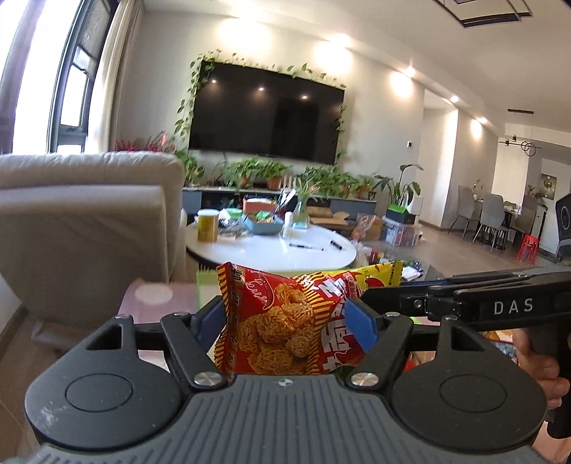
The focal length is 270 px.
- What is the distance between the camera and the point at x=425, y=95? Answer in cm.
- Around 331 centimetres.
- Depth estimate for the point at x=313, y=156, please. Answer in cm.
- Around 285 centimetres.
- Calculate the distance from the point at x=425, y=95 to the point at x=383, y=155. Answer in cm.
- Around 148 centimetres.
